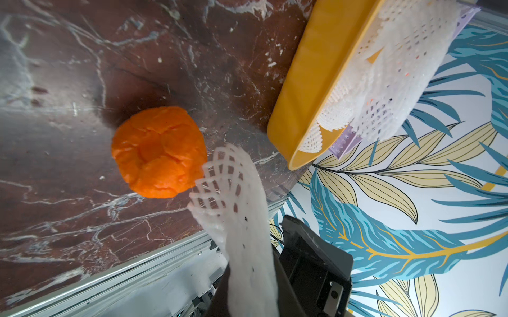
Is the bare orange at pixel (159, 152) at a distance of less than 3 cm from the tips of the gripper fingers?
Answer:
Nope
